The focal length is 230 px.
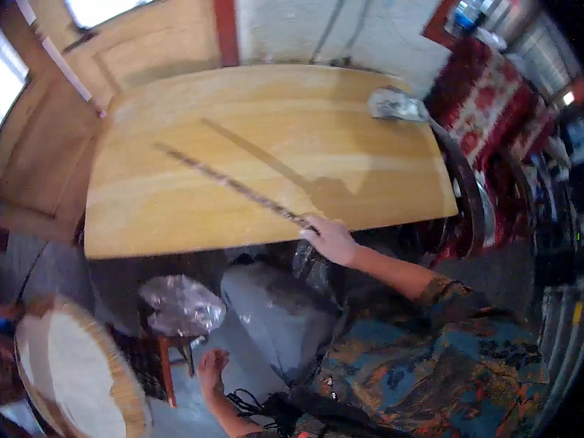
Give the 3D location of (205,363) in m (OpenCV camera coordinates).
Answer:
(-0.196, 0.343, 0.423)

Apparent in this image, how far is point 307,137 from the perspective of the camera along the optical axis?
58.8 centimetres

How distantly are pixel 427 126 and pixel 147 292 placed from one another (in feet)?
4.239

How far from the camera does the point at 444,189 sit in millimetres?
626

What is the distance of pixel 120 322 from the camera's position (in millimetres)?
745

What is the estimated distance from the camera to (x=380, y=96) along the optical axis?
0.665 m

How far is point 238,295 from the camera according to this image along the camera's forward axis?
0.500 meters

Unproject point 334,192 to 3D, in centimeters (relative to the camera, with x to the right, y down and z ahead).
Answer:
(10.7, -6.5, 55.5)

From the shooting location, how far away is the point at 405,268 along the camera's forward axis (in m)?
0.359

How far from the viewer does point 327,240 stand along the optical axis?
0.420 metres

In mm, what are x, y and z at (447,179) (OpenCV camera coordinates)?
(543, -134, 639)

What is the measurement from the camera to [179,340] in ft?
2.724

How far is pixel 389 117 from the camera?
0.626 metres
